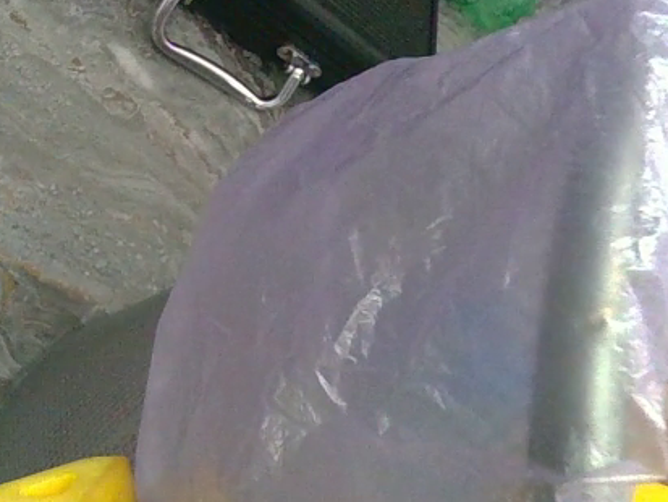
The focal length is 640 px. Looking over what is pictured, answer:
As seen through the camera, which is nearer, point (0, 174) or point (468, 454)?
point (468, 454)

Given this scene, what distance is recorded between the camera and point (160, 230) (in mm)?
354

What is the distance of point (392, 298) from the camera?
0.09 metres

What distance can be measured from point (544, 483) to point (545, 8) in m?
0.76

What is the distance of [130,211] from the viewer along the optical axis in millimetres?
342

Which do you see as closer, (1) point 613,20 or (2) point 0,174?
(1) point 613,20

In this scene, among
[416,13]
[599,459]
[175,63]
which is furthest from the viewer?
[416,13]

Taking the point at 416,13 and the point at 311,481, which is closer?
the point at 311,481

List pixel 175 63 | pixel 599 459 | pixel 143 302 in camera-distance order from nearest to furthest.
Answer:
pixel 599 459 < pixel 143 302 < pixel 175 63

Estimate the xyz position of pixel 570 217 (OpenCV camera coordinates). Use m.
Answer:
(0.030, -0.004, 0.082)

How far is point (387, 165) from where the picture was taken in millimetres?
105

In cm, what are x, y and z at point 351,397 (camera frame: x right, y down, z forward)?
(0.2, 1.9, 8.3)

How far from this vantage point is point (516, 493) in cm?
6.7

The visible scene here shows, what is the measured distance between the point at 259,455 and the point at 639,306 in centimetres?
5.2

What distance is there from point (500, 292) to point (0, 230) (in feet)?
0.90

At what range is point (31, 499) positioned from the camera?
0.242 feet

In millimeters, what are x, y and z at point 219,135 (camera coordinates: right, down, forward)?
(-73, -73, 397)

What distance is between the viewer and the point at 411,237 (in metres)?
0.09

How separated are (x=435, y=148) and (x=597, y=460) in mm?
54

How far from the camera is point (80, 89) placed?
0.33m

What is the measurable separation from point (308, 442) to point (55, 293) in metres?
0.26

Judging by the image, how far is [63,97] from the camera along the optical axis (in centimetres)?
32.6
